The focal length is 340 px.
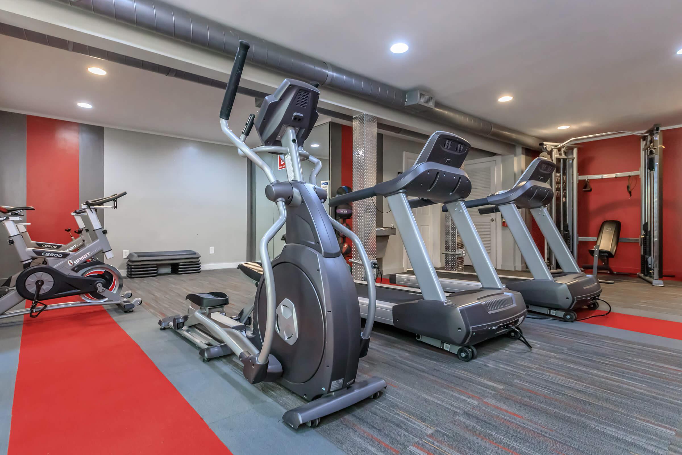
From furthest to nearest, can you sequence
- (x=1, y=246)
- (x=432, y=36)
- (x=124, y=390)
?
(x=1, y=246)
(x=432, y=36)
(x=124, y=390)

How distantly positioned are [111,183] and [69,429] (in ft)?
17.3

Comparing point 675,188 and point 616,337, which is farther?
point 675,188

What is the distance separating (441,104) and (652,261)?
4028 millimetres

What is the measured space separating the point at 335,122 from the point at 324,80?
5.73 feet

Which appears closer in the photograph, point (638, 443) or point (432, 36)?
point (638, 443)

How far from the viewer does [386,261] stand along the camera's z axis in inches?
243

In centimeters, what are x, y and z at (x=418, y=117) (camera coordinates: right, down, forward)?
(116, -164, 507)

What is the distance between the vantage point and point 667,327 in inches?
114

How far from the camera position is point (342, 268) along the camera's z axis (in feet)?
5.12

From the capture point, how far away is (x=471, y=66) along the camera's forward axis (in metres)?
3.77

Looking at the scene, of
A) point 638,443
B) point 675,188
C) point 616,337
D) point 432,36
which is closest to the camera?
point 638,443

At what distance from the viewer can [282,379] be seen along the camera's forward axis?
5.49ft

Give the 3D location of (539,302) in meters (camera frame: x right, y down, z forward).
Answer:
(1.89, 0.71, 3.23)

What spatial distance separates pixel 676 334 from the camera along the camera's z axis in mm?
2713

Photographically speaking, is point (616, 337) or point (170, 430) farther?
point (616, 337)

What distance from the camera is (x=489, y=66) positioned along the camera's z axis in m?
3.78

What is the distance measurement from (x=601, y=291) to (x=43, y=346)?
5.00 m

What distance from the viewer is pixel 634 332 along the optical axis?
276cm

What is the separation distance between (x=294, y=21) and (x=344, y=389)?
114 inches

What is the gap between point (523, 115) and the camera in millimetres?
5391

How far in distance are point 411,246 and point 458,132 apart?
4.17 metres

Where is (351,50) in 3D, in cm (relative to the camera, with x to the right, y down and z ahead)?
(11, -179, 344)
